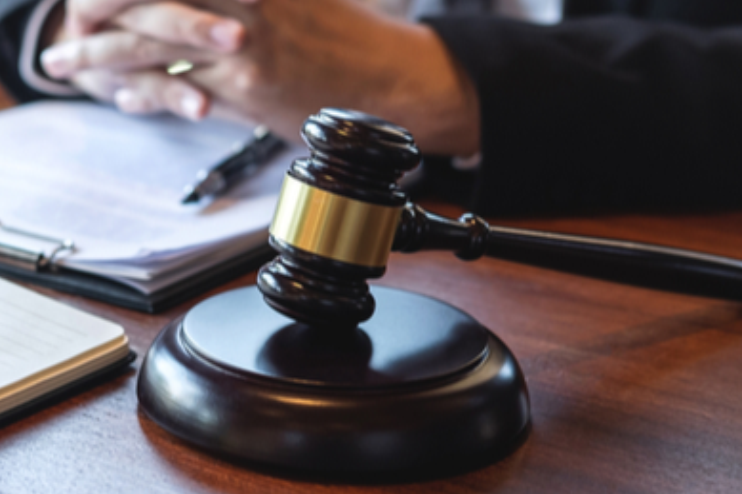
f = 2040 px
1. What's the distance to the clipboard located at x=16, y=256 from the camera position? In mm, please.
around 659 mm
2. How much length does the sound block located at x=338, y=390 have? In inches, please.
around 4.0 in
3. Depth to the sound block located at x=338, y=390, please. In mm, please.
around 527 mm
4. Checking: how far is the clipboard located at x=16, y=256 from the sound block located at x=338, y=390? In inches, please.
around 6.4 in
